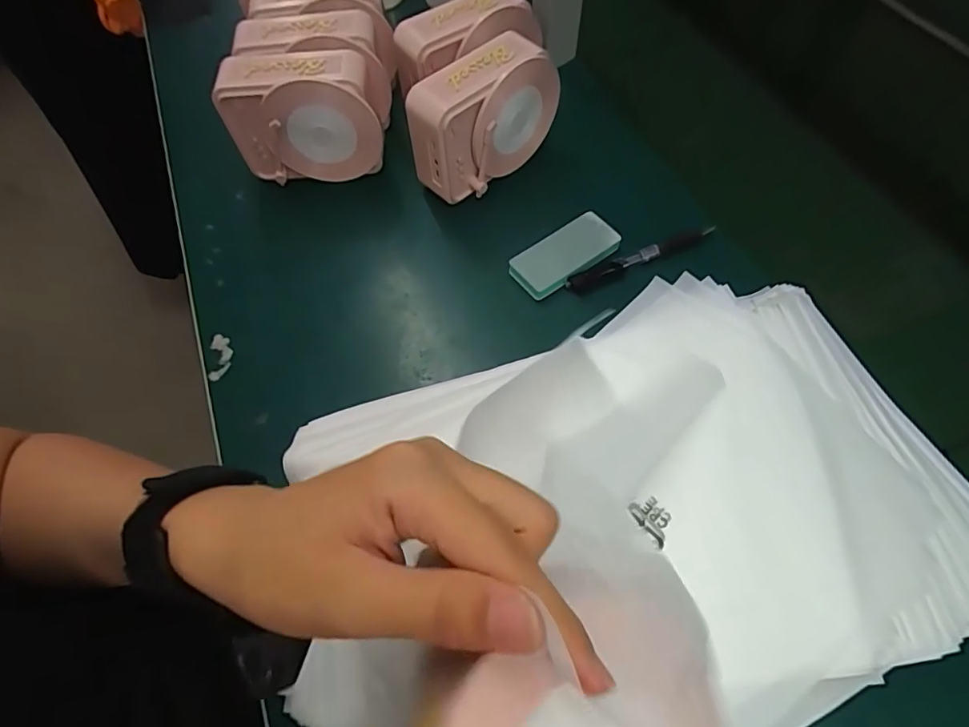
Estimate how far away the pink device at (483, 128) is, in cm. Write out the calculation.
Opposite edges: (414, 160), (559, 76)
Real span parallel to the image plane: about 15.0 cm
Apparent span = sqrt((559 - 414)^2 + (160 - 76)^2) = 168 px
Focal length: about 510 px
Depth = focal length * real span / apparent span = 510 * 15.0 / 168 = 45.5 cm
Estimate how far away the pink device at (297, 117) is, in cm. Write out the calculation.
Opposite edges: (221, 117), (380, 117)
Real span parallel to the image plane: about 14.6 cm
Apparent span = 380 - 221 = 159 px
Depth = focal length * real span / apparent span = 510 * 14.6 / 159 = 46.8 cm
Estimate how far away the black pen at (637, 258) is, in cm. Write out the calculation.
Opposite edges: (567, 288), (712, 226)
Real span parallel to the image plane: about 13.4 cm
Apparent span = sqrt((712 - 567)^2 + (288 - 226)^2) = 158 px
Depth = focal length * real span / apparent span = 510 * 13.4 / 158 = 43.3 cm
